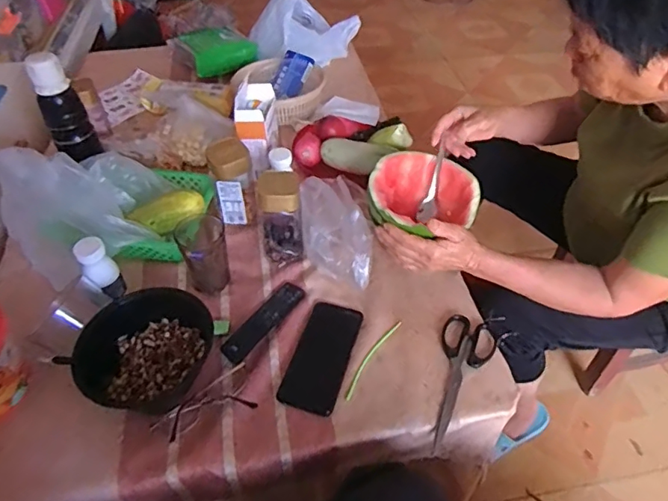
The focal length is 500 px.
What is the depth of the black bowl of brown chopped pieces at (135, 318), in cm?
65.8
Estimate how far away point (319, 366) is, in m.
0.696
